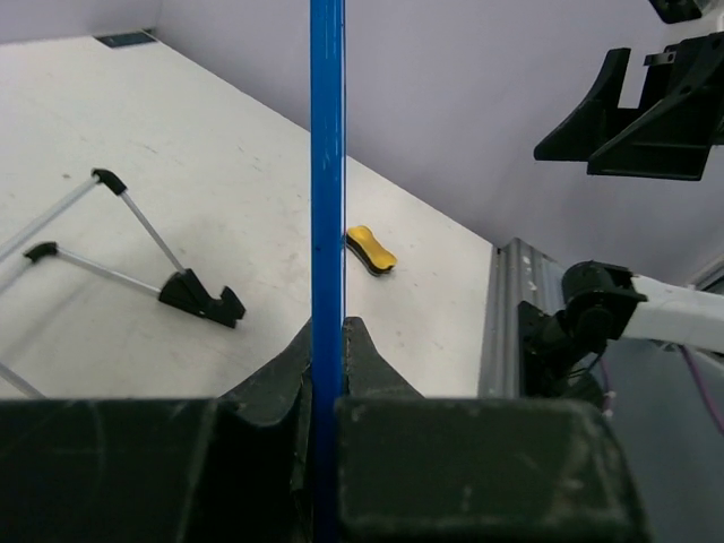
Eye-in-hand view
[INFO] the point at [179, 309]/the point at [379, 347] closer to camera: the point at [179, 309]
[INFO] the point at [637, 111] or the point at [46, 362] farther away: the point at [637, 111]
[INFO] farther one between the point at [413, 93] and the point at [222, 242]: the point at [413, 93]
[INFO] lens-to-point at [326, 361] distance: 8.8 cm
